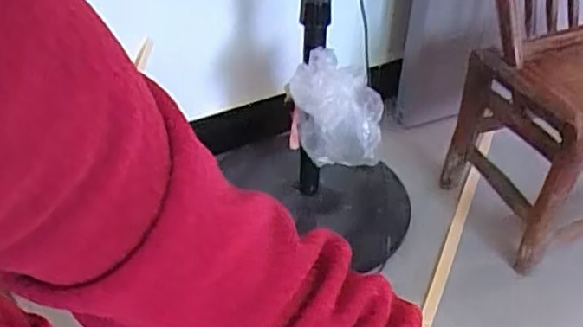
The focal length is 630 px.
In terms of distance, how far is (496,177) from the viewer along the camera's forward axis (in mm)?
1174

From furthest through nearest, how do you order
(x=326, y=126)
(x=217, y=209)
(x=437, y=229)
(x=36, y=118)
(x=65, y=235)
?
(x=437, y=229)
(x=326, y=126)
(x=217, y=209)
(x=65, y=235)
(x=36, y=118)

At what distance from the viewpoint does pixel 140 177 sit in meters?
0.225

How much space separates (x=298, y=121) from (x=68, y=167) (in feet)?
2.654

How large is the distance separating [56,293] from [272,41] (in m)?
0.954

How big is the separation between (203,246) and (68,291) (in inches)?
1.98

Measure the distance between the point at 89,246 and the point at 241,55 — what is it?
1089 mm

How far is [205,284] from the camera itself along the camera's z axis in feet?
0.785

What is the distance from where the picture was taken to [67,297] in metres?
0.235

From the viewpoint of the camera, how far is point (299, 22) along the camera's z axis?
39.33 inches

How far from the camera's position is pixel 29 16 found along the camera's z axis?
0.190 m

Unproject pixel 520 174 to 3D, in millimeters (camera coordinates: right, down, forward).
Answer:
(430, 20, 1166)

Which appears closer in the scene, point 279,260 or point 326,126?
point 279,260

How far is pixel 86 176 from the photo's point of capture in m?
0.214

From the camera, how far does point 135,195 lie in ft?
0.731

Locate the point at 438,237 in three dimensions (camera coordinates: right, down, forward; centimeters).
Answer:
(27.0, 13.6, 114.0)

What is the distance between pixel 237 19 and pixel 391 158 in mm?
406

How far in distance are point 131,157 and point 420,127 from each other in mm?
1274

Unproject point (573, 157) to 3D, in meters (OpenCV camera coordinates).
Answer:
(0.411, -0.010, 0.900)

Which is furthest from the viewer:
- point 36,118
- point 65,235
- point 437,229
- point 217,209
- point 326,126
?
point 437,229

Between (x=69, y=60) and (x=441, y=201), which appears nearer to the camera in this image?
(x=69, y=60)

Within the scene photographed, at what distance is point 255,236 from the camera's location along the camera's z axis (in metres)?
0.262

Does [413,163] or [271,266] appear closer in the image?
[271,266]
